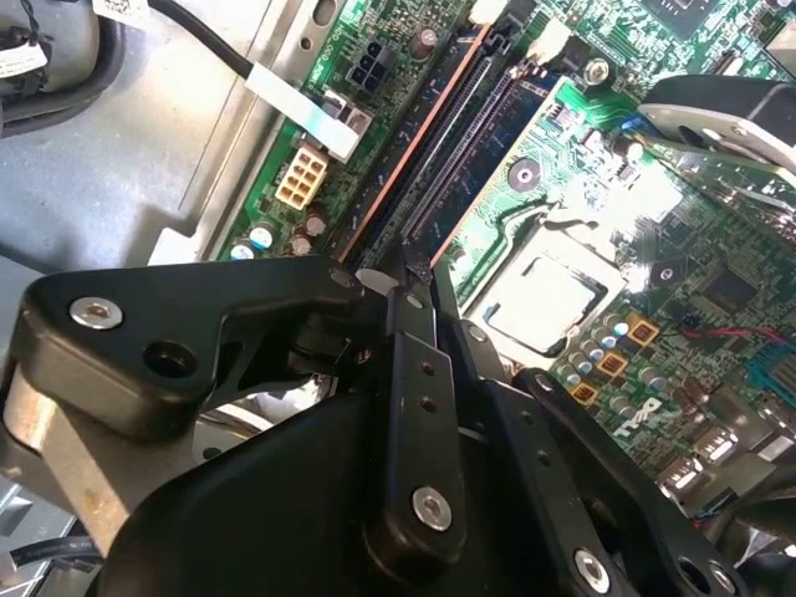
[INFO] long black memory sockets pixel: <479, 118>
[INFO] the white connector at <301, 178> breadth (cm): 1.1
